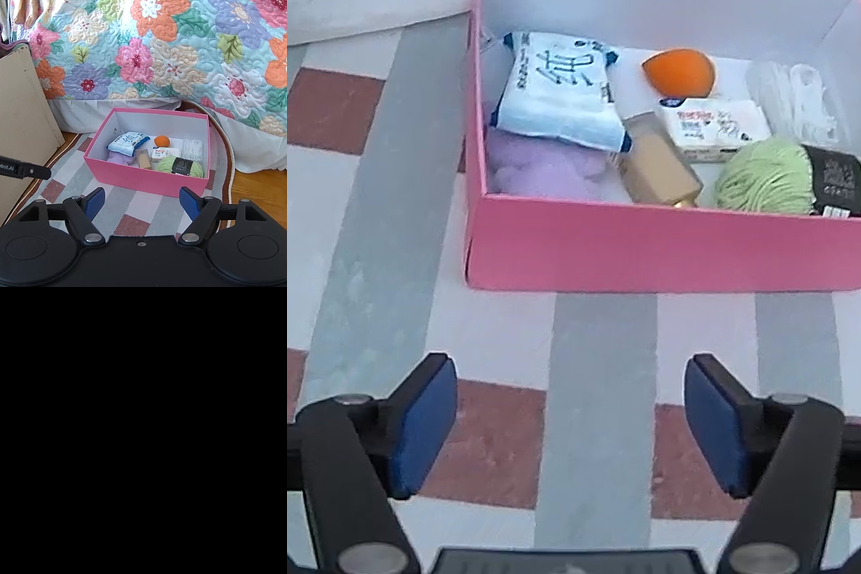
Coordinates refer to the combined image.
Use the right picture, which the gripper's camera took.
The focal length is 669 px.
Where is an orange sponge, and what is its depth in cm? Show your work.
Pixel: (681, 72)
Edges: (646, 78), (714, 70)
Span in the image = √((714 - 646)² + (78 - 70)²) = 68 px
Real span ≈ 5.1 cm
Distance = focal length · real span / span in the image = 669 · 5.1 / 68 = 50.2 cm
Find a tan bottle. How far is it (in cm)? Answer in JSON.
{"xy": [658, 171], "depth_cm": 42.2}
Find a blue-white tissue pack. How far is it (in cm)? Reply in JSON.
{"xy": [558, 86], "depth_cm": 42.1}
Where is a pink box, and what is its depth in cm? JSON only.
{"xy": [692, 248], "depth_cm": 35.7}
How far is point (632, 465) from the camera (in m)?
0.356
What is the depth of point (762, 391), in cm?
39.6
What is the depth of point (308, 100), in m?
0.440
